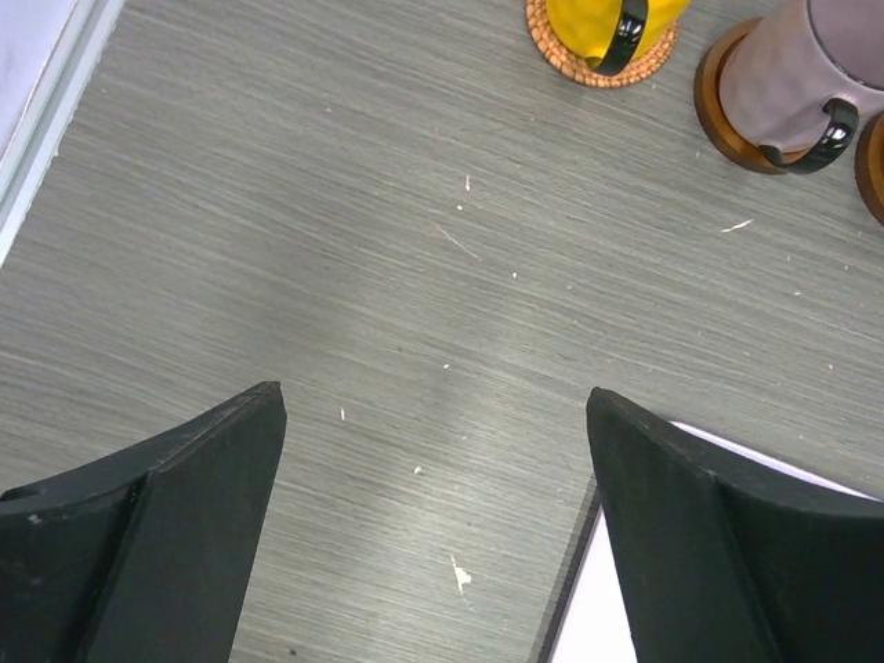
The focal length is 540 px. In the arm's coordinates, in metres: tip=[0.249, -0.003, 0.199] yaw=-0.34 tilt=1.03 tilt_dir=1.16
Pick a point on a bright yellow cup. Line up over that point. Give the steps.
Bright yellow cup: at (630, 35)
Where the gripper would land: (401, 404)
Gap right in the picture ≈ 0.111 m
Gap up in the picture ≈ 0.192 m
Picture right, in the arm's axes = (cos(yaw), sin(yaw)) = (cos(-0.34), sin(-0.34)) = (0.943, -0.333)
Picture up, in the arm's axes = (-sin(yaw), cos(yaw)) = (0.333, 0.943)
Move = gap right × picture right + gap up × picture up = 0.111 × (0.943, -0.333) + 0.192 × (0.333, 0.943) = (0.169, 0.144) m
Target = tip + move = (0.249, -0.003) + (0.169, 0.144) = (0.418, 0.141) m
Distance to move = √(0.169² + 0.144²) = 0.222 m
Lined up before the move (within 0.02 m)? 0.222 ≥ 0.02, so no
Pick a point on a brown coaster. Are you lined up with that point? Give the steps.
Brown coaster: at (572, 65)
Where the gripper would land: (401, 404)
Gap right in the picture ≈ 0.109 m
Gap up in the picture ≈ 0.224 m
Picture right, in the arm's axes = (cos(yaw), sin(yaw)) = (cos(-0.34), sin(-0.34)) = (0.943, -0.333)
Picture up, in the arm's axes = (-sin(yaw), cos(yaw)) = (0.333, 0.943)
Move = gap right × picture right + gap up × picture up = 0.109 × (0.943, -0.333) + 0.224 × (0.333, 0.943) = (0.177, 0.175) m
Target = tip + move = (0.249, -0.003) + (0.177, 0.175) = (0.426, 0.172) m
Distance to move = √(0.177² + 0.175²) = 0.249 m
Lined up (within 0.02 m)? 0.249 ≥ 0.02, so no
